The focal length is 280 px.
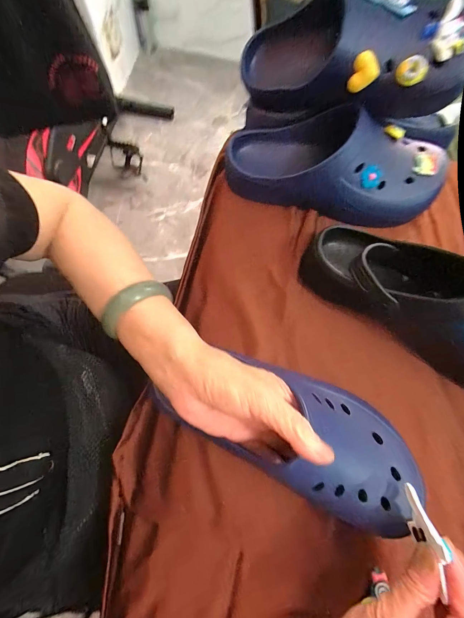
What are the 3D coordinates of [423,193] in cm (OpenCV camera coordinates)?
(24.9, -15.1, 36.0)

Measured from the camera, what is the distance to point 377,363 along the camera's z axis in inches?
12.66

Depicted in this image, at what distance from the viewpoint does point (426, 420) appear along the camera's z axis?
11.59 inches

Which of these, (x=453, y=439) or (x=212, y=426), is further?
(x=453, y=439)

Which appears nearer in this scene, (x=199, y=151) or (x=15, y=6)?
(x=15, y=6)

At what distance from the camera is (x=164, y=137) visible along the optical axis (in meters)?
1.24

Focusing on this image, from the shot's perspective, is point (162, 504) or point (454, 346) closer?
point (162, 504)

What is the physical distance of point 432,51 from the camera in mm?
282

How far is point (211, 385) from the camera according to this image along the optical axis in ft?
0.63

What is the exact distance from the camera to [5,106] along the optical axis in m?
0.63

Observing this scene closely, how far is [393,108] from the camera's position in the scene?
1.034 feet

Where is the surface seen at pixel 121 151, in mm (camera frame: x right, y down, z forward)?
(-438, -622, 1090)

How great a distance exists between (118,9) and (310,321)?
2.03 m

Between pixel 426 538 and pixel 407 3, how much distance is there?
0.49 meters

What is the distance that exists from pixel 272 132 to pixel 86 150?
946mm

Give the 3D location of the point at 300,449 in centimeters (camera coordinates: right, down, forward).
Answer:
(4.5, 9.3, 18.1)

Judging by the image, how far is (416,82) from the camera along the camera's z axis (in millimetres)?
293

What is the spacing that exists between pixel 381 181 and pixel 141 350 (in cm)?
34.7

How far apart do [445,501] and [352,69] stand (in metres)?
0.46

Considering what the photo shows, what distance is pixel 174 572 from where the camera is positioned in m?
0.24

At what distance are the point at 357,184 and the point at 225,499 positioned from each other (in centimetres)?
38.0

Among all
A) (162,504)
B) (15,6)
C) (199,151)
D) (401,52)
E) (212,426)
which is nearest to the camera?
(212,426)

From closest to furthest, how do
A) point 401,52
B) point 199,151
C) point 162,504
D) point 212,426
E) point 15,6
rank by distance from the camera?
point 212,426, point 162,504, point 401,52, point 15,6, point 199,151
